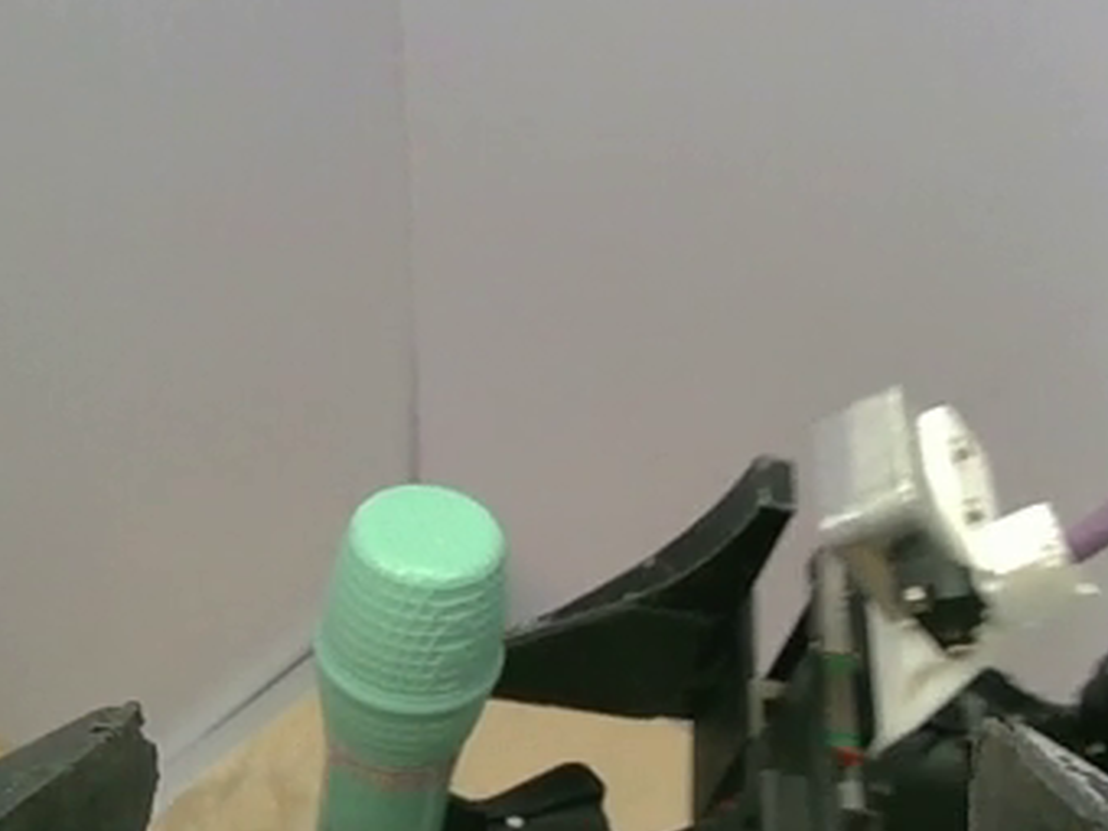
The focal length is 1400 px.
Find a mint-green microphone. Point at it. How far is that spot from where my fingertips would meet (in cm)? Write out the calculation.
Where the fingertips would meet: at (562, 749), depth ≈ 14.8 cm
Mint-green microphone: at (418, 584), depth ≈ 31.4 cm
Ahead = object depth - fingertip depth = 31.4 - 14.8 = 16.6 cm
Right of the fingertips ≈ -4.1 cm
Down from the fingertips ≈ -0.9 cm
Total distance = √(ahead² + right² + down²) = √(16.6² + (-4.1)² + (-0.9)²) = 17.1 cm
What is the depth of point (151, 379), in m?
0.69
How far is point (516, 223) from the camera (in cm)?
78.5
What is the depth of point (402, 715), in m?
0.33
